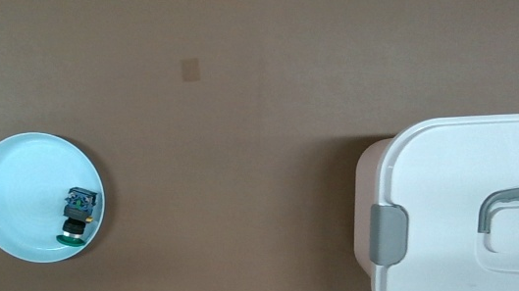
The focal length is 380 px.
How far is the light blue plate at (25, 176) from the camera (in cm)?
54.2
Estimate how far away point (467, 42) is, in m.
0.510
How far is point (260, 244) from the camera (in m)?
0.558
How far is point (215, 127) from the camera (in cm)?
53.1
